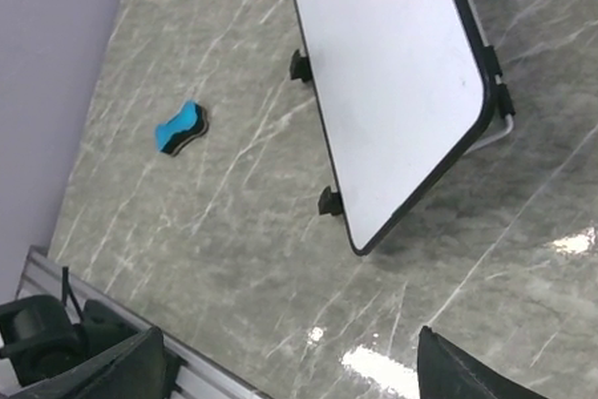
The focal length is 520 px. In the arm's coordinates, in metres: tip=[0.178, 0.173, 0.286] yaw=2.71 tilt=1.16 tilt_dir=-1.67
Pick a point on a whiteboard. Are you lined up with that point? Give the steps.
Whiteboard: pixel (400, 81)
Where the gripper would land, going straight down: (541, 358)
Gap right in the picture ≈ -0.046 m
Gap up in the picture ≈ 0.175 m
Picture right, in the arm's axes = (cos(yaw), sin(yaw)) = (cos(2.71), sin(2.71)) = (-0.908, 0.418)
Picture up, in the arm's axes = (-sin(yaw), cos(yaw)) = (-0.418, -0.908)
Move = gap right × picture right + gap up × picture up = -0.046 × (-0.908, 0.418) + 0.175 × (-0.418, -0.908) = (-0.031, -0.178) m
Goal = tip + move = (0.178, 0.173) + (-0.031, -0.178) = (0.147, -0.005) m
Length of the move = √((-0.031)² + (-0.178)²) = 0.181 m
Lined up (within 0.02 m)? 0.181 ≥ 0.02, so no
